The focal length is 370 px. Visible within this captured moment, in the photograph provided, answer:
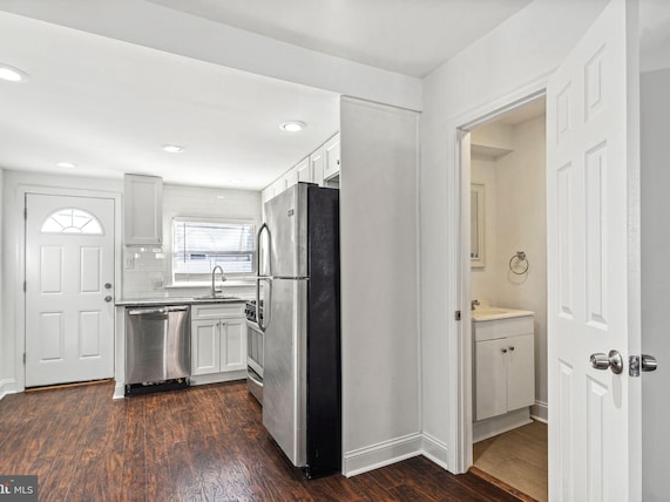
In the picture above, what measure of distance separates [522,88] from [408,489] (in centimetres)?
227

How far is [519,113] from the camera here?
310cm

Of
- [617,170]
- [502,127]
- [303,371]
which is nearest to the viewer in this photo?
[617,170]

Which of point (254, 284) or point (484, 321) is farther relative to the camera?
point (254, 284)

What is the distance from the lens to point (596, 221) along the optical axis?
133 centimetres

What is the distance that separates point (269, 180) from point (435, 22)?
3.00 metres

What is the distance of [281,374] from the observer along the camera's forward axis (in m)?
2.47

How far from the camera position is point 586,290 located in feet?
4.55

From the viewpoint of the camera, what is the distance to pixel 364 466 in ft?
7.61

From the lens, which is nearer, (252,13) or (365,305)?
(252,13)

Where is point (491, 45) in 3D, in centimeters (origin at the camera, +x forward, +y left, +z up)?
(211, -89, 117)

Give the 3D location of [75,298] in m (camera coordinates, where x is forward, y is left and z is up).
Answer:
(4.23, 2.98, -0.55)

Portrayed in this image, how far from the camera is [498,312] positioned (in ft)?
9.93

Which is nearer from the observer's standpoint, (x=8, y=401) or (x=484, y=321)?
(x=484, y=321)

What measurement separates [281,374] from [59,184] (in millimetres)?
3677

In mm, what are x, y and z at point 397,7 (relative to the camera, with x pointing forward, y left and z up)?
(1883, -316, 1235)

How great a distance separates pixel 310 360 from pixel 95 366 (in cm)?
339

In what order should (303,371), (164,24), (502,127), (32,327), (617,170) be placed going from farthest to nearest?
1. (32,327)
2. (502,127)
3. (303,371)
4. (164,24)
5. (617,170)

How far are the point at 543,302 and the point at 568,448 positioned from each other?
1817mm

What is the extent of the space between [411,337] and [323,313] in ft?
2.21

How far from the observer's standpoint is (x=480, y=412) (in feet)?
8.75

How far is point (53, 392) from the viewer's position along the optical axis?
3.93 metres

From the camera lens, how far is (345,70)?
237cm
